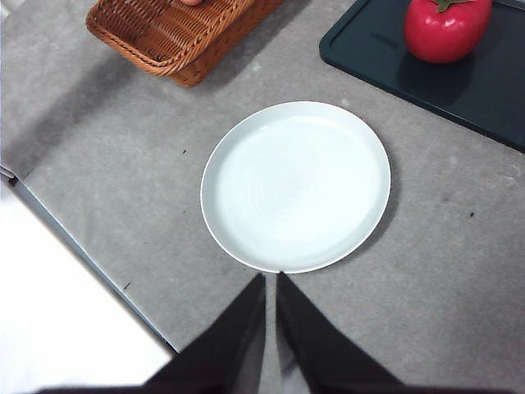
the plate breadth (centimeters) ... 18
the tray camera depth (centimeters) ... 36
